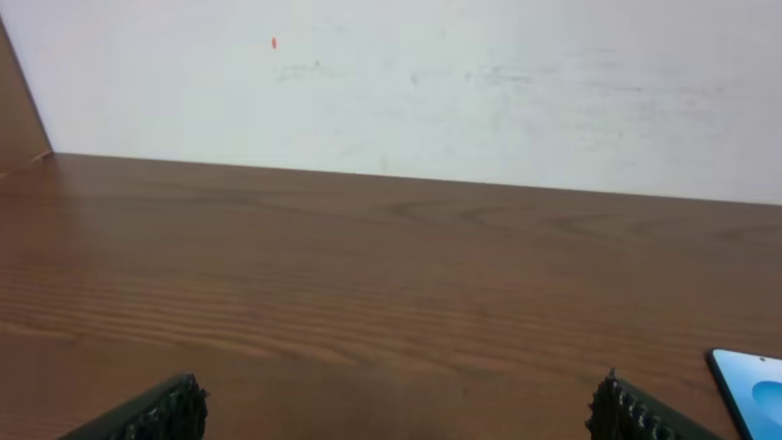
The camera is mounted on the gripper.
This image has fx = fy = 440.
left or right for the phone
right

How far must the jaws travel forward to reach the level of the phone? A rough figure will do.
16 cm

